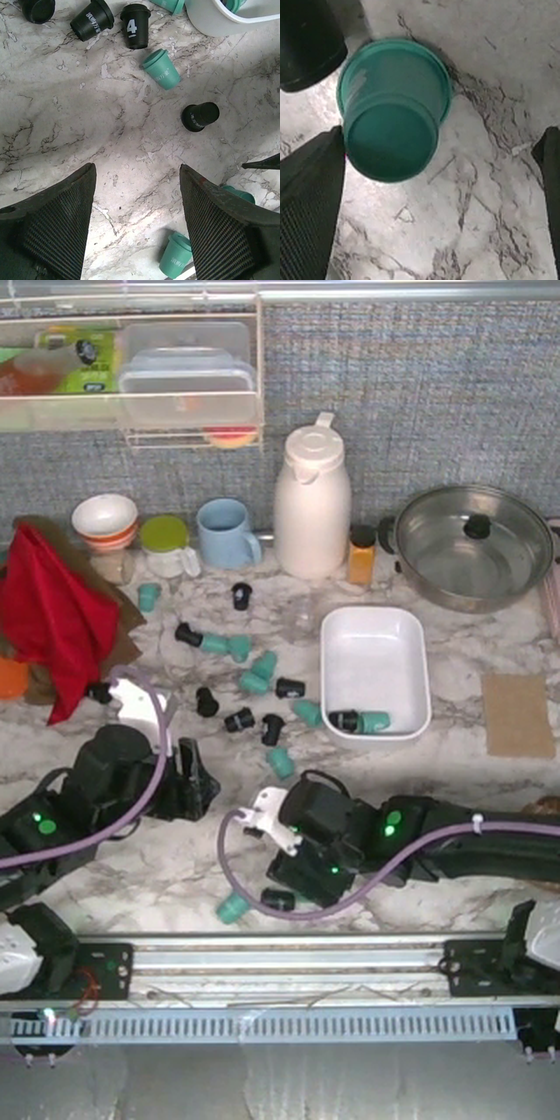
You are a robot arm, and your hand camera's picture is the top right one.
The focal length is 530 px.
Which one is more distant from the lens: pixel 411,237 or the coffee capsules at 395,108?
pixel 411,237
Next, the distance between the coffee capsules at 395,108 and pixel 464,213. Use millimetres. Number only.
77
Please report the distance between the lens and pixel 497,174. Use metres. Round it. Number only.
0.19
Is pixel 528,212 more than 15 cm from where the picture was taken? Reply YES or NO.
YES
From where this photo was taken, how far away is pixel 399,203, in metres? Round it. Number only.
0.20
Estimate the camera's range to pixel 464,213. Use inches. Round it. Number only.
8
